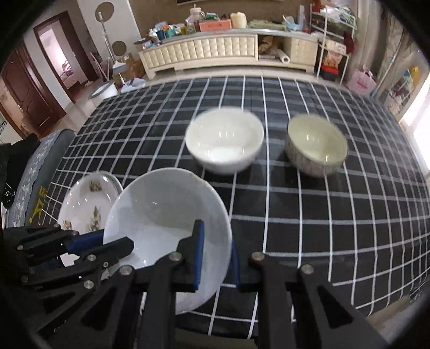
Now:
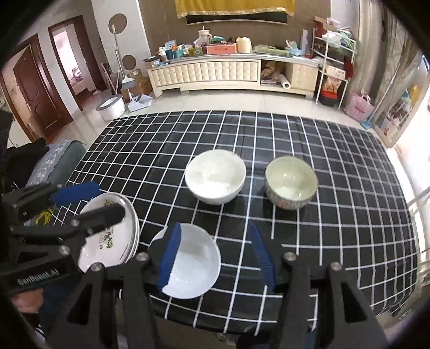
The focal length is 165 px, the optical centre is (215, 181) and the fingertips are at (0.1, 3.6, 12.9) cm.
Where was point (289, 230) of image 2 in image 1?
[319, 202]
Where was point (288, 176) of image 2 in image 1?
[311, 138]
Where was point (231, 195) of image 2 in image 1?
[246, 161]
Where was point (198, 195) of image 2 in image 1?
[203, 162]
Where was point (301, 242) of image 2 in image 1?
[334, 216]
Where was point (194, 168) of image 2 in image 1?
[197, 132]
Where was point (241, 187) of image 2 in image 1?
[257, 150]
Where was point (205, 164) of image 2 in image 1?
[210, 127]
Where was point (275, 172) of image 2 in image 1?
[296, 133]
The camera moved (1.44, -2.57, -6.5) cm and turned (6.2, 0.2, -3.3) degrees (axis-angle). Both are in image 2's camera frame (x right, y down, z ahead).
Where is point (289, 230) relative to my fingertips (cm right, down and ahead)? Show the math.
Match in image 1: (319, 202)
Lens distortion: too large to triangulate
Depth by eye ≈ 26.1 cm
Right of the camera ≈ 13.1 cm
Down from the camera ≈ 8.6 cm
From the fingertips = (right, down, depth) - fingertips = (13.1, 8.6, 26.1) - (0.1, 3.6, 12.9) = (13.0, 5.0, 13.2) cm
If I closed now, would that point be between the fingertips? no
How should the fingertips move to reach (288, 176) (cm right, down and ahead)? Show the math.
Match in image 1: (311, 138)
Lens distortion: too large to triangulate
Depth by eye ≈ 30.2 cm
Right of the camera ≈ 14.4 cm
Down from the camera ≈ -1.0 cm
From the fingertips = (right, down, depth) - fingertips = (14.4, -1.0, 30.2) - (0.1, 3.6, 12.9) = (14.3, -4.6, 17.3) cm
If I closed now, would that point be between the fingertips? no
